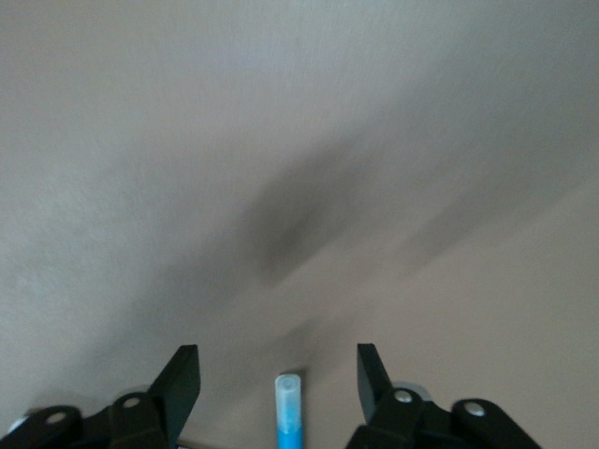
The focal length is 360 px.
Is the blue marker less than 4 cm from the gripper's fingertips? no
